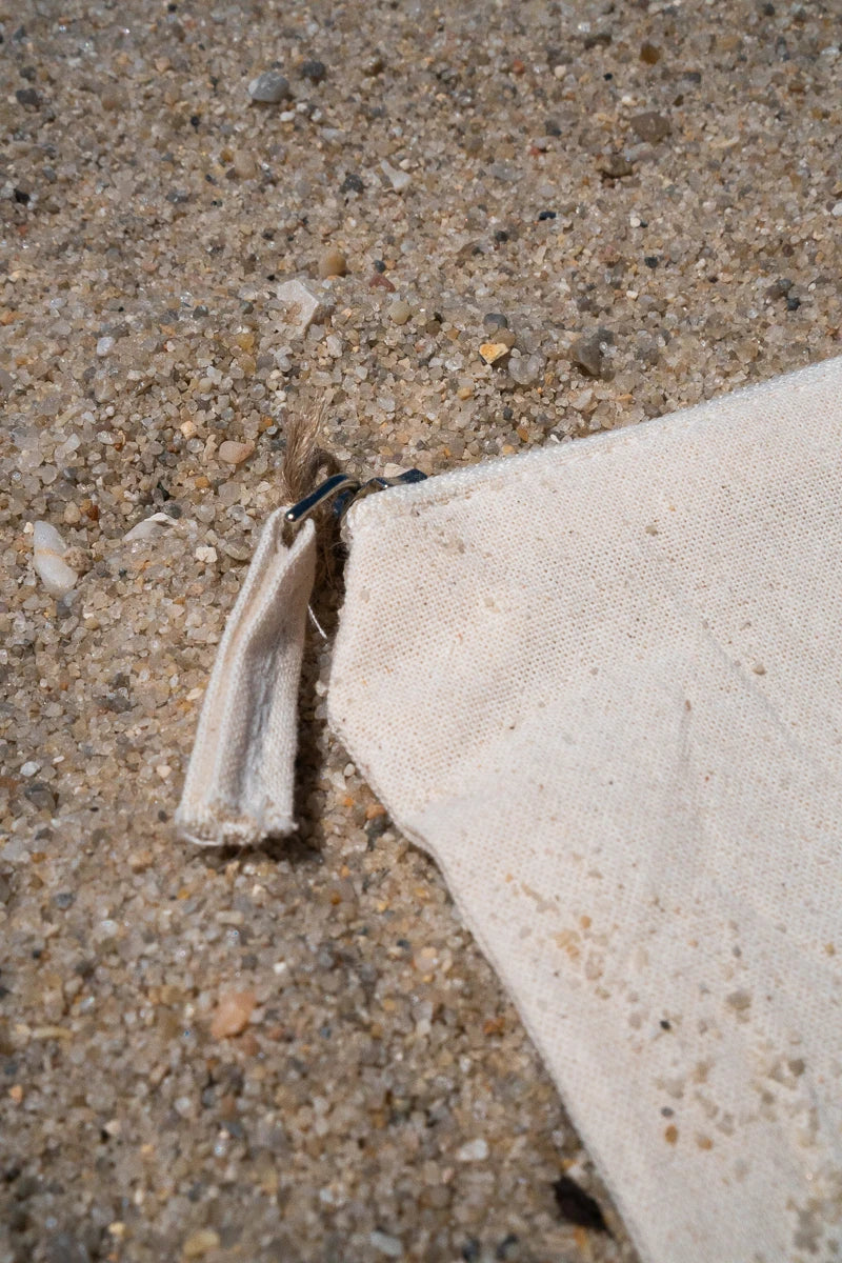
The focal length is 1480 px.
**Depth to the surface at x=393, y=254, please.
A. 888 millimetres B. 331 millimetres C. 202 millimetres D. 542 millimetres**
C. 202 millimetres

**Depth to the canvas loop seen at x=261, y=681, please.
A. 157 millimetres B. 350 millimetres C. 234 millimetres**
A. 157 millimetres

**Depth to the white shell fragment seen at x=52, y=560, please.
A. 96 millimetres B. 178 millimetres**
B. 178 millimetres

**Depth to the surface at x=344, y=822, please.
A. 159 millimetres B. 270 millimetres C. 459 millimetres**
A. 159 millimetres

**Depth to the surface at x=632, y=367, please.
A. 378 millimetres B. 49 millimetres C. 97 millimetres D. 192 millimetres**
D. 192 millimetres

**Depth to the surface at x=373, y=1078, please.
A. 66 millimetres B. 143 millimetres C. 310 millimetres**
B. 143 millimetres

